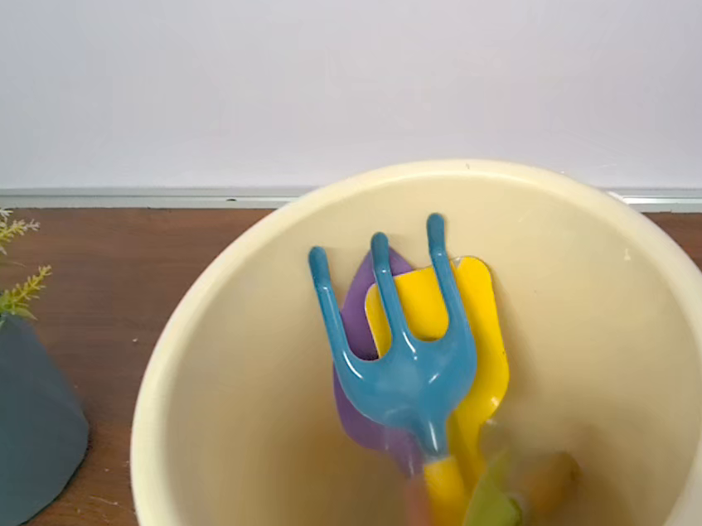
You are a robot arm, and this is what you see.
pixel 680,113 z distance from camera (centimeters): 45.7
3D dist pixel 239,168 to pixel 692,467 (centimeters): 51.7
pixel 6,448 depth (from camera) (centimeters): 37.1
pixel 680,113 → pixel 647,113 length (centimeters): 2.6
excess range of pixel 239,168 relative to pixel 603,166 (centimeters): 10.0
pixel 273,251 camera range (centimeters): 27.9
